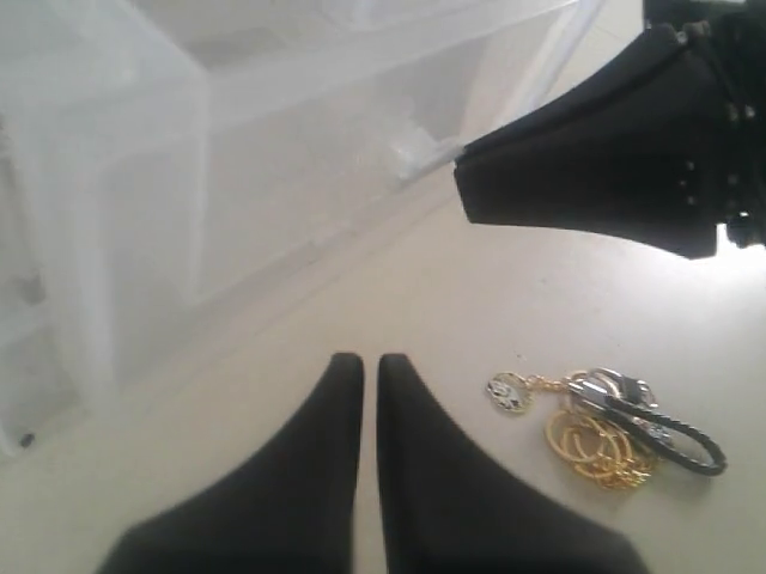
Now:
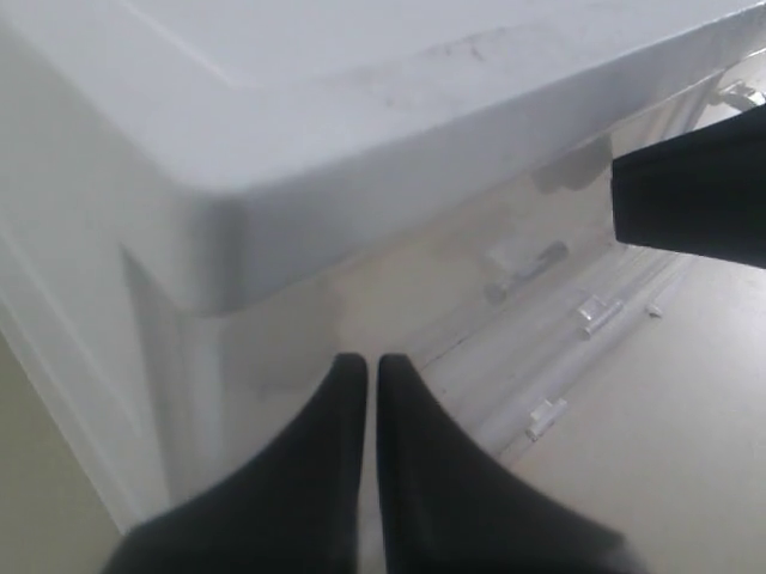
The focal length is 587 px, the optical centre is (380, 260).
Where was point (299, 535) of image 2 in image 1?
on the gripper
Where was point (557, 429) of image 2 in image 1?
[348, 256]
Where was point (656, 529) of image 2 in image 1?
[418, 327]
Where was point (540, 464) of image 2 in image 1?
[327, 280]
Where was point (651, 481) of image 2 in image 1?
[422, 294]
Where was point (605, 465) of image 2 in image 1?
[385, 283]
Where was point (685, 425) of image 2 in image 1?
[461, 256]
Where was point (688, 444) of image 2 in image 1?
[461, 270]
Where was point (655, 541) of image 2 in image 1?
[415, 335]
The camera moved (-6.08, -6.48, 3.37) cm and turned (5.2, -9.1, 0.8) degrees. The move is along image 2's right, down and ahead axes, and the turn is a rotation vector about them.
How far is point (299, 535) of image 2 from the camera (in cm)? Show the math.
Same point in image 1: it moves with the camera, so can't triangulate
Depth ≈ 5.6 cm
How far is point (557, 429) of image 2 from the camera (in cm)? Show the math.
Same point in image 1: (348, 256)
Lens distortion: small
Without the rotation = (348, 256) rotated by (-5.2, 9.1, -0.8) degrees = (442, 309)
Disparity in y = 309 − 429 = -120 px
Pixels from centre = 309 − 260 = 49 px
Depth = (focal length × move down − pixels from centre × move ahead) / disparity = (587 × (-6.48) − 49 × 3.37) / (-120) = (-3803.76 − 165.13) / (-120) = -3968.89 / (-120) = 33.1 cm
